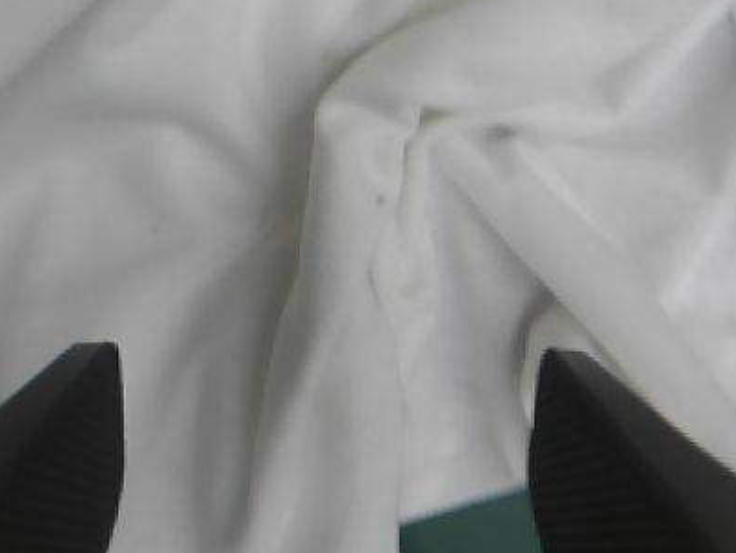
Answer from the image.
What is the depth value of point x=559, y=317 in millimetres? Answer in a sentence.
From the lens, point x=559, y=317 is about 200 mm away.
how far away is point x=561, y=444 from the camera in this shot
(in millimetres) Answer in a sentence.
In camera coordinates, point x=561, y=444 has a depth of 113 mm.
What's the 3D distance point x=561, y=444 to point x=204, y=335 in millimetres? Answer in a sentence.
The distance from point x=561, y=444 to point x=204, y=335 is 92 mm.
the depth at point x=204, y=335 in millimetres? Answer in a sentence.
Point x=204, y=335 sits 186 mm from the camera.
